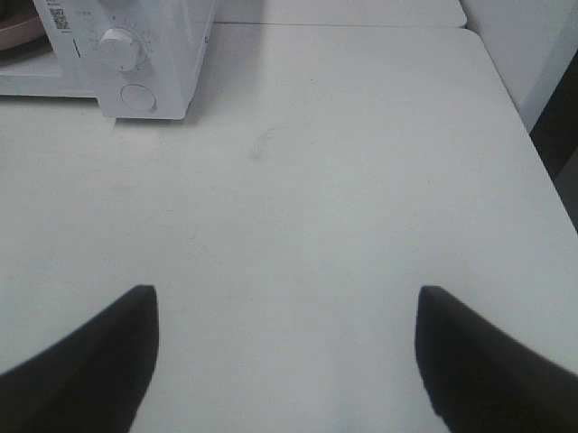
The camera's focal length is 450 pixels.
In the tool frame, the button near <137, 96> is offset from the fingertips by 15.5 cm to the left, 0.1 cm up and 39.9 cm forward.
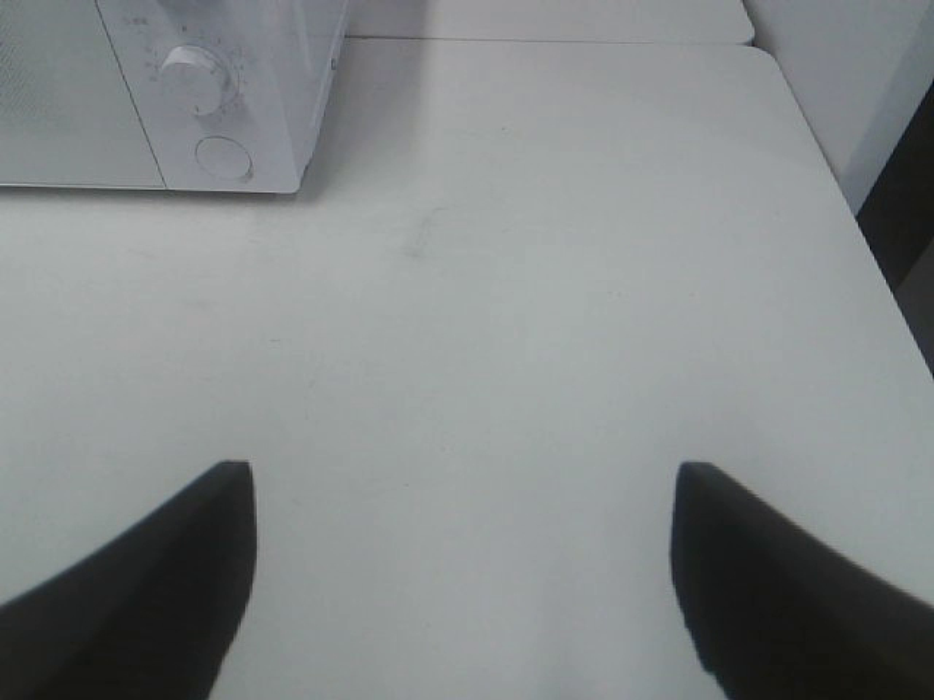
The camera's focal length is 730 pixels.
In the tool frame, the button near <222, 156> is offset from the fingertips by 15.5 cm to the left, 0.1 cm up and 39.9 cm forward.
